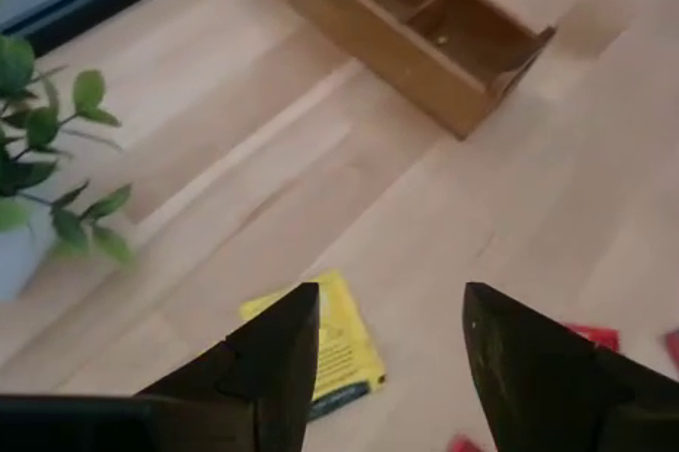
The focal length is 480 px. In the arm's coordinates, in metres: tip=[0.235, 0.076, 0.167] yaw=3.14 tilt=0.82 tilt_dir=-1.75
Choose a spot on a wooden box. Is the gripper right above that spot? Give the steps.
Wooden box: at (463, 43)
Spot straight below the gripper: (296, 393)
Gap right in the image ≈ 0.119 m
Gap up in the image ≈ 0.259 m
Image right, in the arm's axes = (cos(yaw), sin(yaw)) = (cos(3.14), sin(3.14)) = (-1.000, 0.002)
Image up, in the arm's axes = (-sin(yaw), cos(yaw)) = (-0.002, -1.000)
Move = gap right × image right + gap up × image up = 0.119 × (-1.000, 0.002) + 0.259 × (-0.002, -1.000) = (-0.120, -0.259) m
New position = tip + move = (0.235, 0.076) + (-0.120, -0.259) = (0.115, -0.183) m
Length of the move = √((-0.120)² + (-0.259)²) = 0.285 m
Lined up (within 0.02 m)? 0.285 ≥ 0.02, so no
